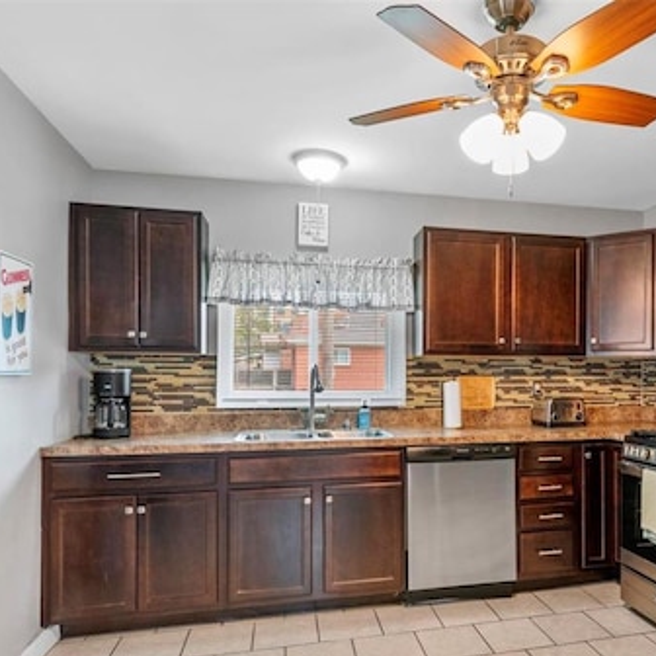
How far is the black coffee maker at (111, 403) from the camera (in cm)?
312.3
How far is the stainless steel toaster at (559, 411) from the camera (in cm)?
383.0
